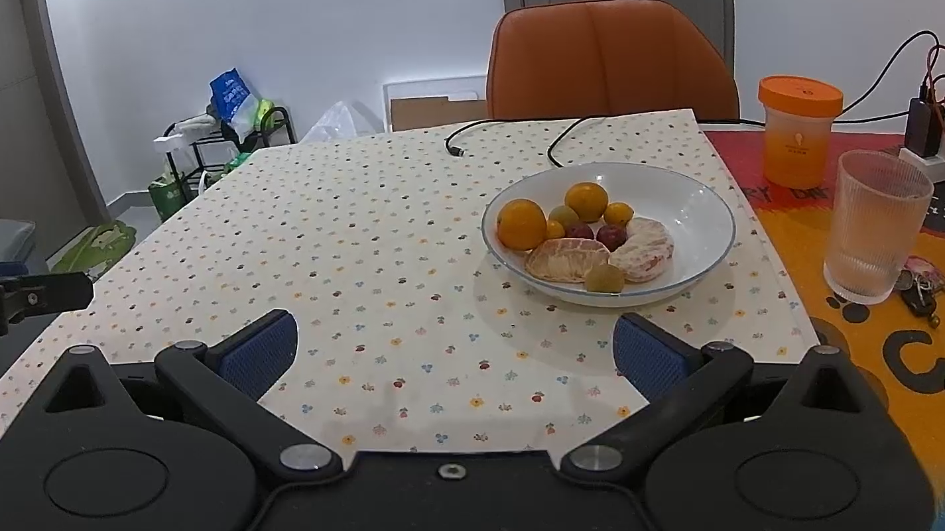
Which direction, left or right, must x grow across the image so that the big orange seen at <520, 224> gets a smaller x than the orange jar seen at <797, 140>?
right

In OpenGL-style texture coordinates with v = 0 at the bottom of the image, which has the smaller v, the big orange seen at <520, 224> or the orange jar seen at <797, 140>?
the big orange

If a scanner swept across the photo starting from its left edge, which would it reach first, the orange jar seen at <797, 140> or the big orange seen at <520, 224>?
the big orange

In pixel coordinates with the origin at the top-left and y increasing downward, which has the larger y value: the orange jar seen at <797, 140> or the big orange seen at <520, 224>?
the big orange

